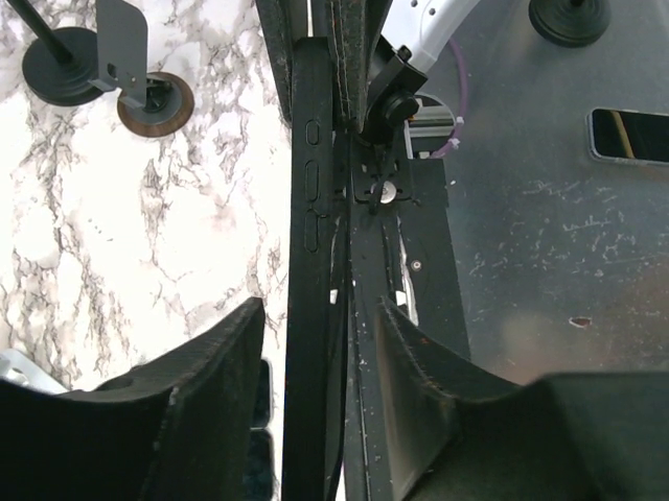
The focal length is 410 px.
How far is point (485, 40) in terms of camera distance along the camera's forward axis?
22.46 inches

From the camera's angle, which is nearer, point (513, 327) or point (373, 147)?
point (513, 327)

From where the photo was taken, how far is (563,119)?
0.539 metres

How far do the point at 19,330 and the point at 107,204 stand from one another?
164mm

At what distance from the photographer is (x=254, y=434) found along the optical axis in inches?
16.23

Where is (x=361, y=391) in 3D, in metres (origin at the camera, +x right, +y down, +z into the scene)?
(0.025, 0.146, 0.436)

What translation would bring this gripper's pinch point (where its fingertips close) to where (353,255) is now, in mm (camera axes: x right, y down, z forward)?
(25, -19, 327)

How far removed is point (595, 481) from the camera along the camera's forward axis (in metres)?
0.029

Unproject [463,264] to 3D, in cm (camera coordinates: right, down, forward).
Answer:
(14.7, 1.0, 47.9)

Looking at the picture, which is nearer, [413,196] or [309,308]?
[309,308]

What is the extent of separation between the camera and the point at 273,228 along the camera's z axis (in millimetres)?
481

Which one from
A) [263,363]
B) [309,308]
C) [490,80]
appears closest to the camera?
[309,308]

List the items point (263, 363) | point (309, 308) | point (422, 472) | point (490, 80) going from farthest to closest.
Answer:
point (490, 80) → point (263, 363) → point (309, 308) → point (422, 472)

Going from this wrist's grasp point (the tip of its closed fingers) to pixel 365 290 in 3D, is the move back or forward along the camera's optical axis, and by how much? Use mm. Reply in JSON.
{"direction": "forward", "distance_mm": 316}

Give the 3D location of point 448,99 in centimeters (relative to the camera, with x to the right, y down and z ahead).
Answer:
(14.7, -20.7, 54.1)

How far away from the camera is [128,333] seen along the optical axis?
1.443ft

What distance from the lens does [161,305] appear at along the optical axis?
450mm

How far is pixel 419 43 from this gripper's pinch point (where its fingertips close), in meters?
0.309

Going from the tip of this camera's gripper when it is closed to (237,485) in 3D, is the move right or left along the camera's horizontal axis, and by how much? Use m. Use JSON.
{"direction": "left", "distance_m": 0.020}

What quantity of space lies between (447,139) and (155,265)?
0.387 metres

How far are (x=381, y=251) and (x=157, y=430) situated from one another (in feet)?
1.402

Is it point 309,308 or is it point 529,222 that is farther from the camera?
point 529,222

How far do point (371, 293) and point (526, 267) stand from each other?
0.187 metres

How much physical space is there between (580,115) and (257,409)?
0.548 metres

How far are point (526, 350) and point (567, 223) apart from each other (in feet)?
0.547

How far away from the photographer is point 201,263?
0.465 meters

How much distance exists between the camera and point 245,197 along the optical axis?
0.490 meters
